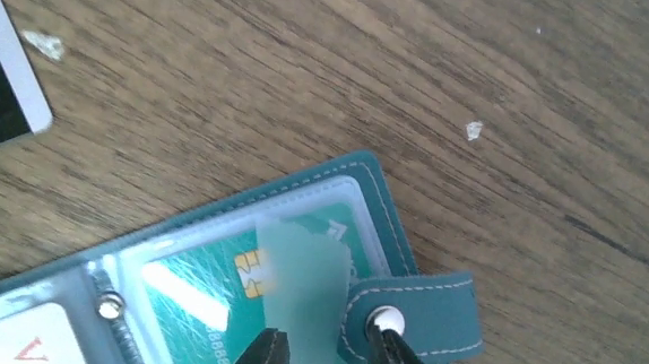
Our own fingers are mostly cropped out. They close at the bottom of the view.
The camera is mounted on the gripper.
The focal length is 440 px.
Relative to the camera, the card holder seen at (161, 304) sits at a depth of 107 mm.
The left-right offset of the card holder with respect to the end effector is 41 mm left.
